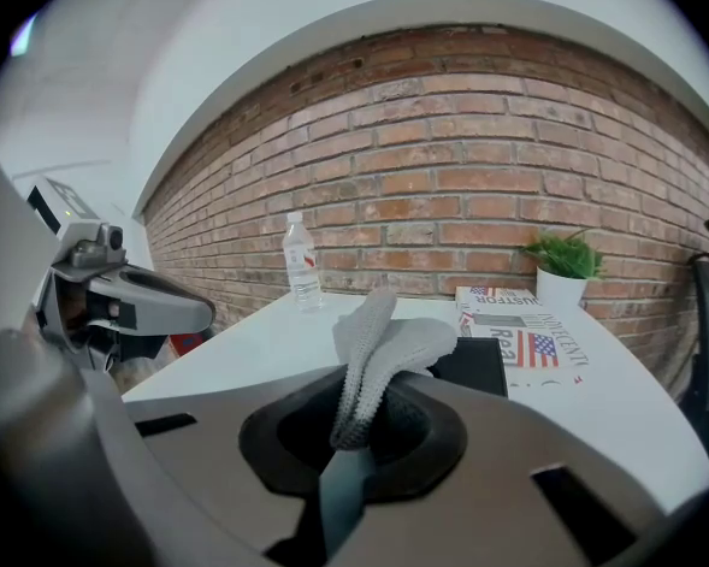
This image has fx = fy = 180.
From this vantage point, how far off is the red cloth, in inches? not in the image
